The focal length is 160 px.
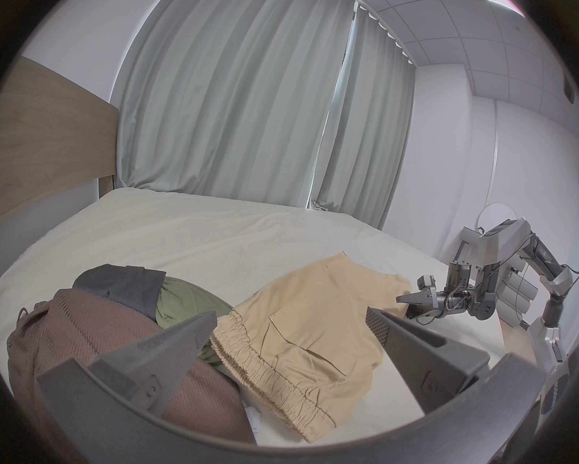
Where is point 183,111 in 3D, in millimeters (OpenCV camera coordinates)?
(-625, -713, 689)

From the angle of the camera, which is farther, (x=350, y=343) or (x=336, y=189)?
(x=336, y=189)

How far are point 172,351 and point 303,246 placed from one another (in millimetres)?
515

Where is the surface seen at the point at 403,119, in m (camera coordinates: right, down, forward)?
(1.486, -1.461, 1.519)

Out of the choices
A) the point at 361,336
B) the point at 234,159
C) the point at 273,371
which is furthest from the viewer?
the point at 234,159

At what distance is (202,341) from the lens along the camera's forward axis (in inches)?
2.70

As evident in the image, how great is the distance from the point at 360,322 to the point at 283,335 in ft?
0.464

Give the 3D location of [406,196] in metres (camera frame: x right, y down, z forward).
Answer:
(1.523, -0.466, 1.770)

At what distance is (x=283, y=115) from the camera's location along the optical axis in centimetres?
98.7

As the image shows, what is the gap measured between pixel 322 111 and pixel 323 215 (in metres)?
0.858

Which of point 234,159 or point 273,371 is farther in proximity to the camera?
point 234,159

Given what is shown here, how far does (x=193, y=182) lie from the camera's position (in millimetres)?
896

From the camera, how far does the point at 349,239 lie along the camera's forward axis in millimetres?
775

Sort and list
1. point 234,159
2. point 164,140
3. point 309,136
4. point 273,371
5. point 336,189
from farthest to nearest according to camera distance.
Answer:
point 336,189, point 309,136, point 234,159, point 164,140, point 273,371

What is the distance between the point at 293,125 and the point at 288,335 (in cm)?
126.7

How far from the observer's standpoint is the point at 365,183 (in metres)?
1.665

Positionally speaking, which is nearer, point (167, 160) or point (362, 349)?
point (362, 349)

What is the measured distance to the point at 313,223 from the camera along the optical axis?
0.914 m

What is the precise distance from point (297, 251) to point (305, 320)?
297 mm

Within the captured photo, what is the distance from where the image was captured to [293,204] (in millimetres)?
1348

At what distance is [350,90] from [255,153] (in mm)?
1084

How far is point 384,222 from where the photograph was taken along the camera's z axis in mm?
2016

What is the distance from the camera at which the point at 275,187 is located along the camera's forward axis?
1.214 meters
